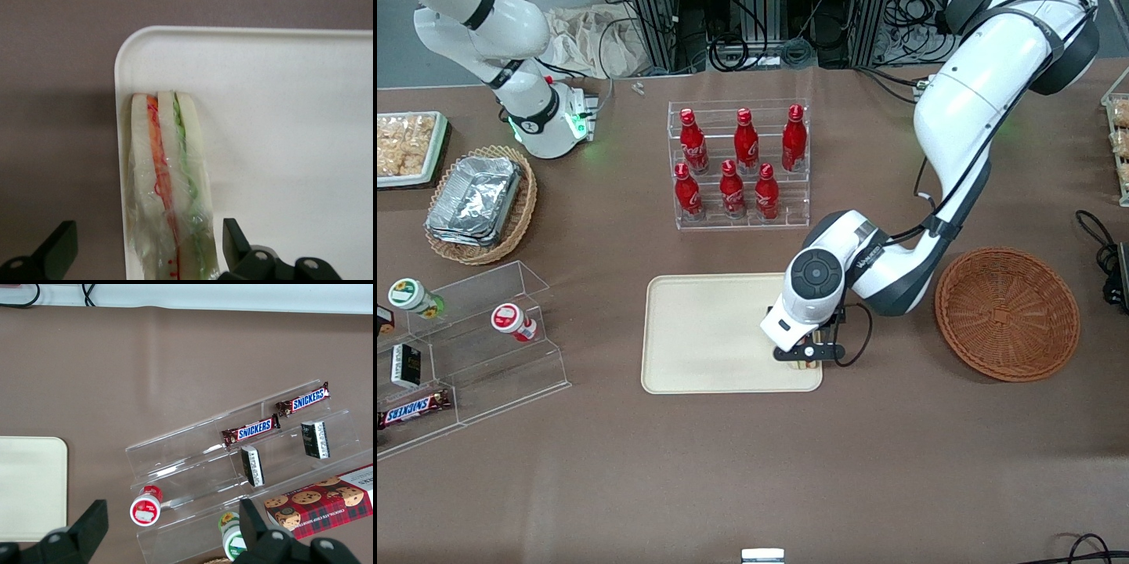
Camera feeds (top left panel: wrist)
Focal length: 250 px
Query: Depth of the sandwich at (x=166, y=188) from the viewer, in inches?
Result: It's 6.0 inches away.
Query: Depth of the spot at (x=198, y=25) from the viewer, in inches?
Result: It's 7.6 inches away.
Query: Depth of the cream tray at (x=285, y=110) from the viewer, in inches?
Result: It's 8.4 inches away.
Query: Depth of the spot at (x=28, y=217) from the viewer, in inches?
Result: It's 9.3 inches away.
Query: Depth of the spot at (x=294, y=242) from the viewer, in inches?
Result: It's 9.7 inches away.
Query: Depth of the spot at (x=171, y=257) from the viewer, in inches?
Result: It's 5.7 inches away.
